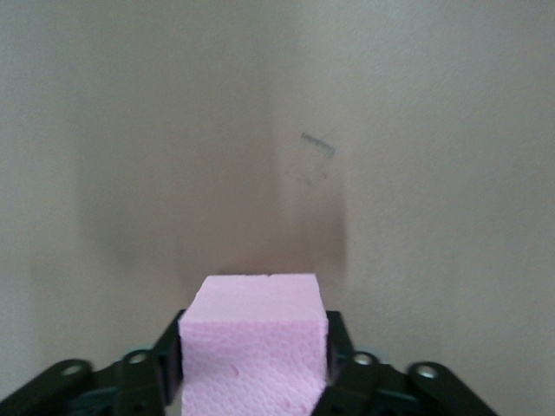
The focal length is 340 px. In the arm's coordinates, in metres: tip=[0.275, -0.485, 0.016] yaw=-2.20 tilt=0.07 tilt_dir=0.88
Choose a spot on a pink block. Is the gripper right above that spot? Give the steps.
Pink block: at (253, 333)
Where the gripper would land: (259, 338)
Gap right in the image ≈ 0.003 m
Gap up in the image ≈ 0.021 m
Image right, in the arm's axes = (cos(yaw), sin(yaw)) = (cos(-2.20), sin(-2.20)) = (-0.589, -0.808)
Image up, in the arm's axes = (-sin(yaw), cos(yaw)) = (0.808, -0.589)
Move = gap right × image right + gap up × image up = 0.003 × (-0.589, -0.808) + 0.021 × (0.808, -0.589) = (0.015, -0.015) m
Target = tip + move = (0.275, -0.485) + (0.015, -0.015) = (0.290, -0.500) m
Distance to move = √(0.015² + (-0.015)²) = 0.021 m
Lined up (within 0.02 m)? 0.021 ≥ 0.02, so no
